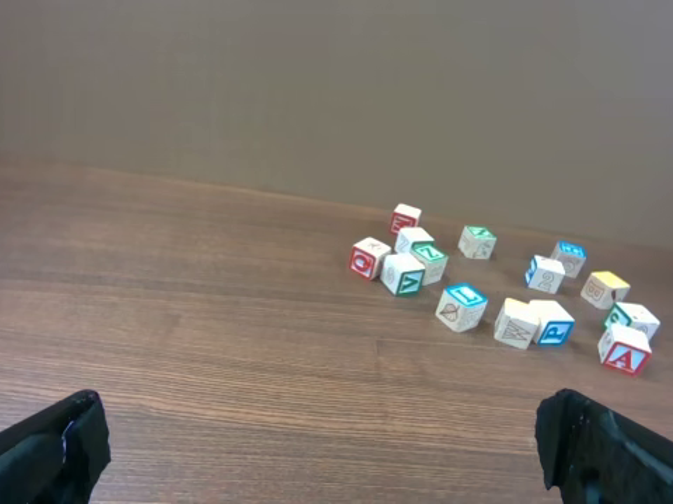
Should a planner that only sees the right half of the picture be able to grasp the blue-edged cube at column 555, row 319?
yes
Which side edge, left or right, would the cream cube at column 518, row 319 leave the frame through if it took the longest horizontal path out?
left
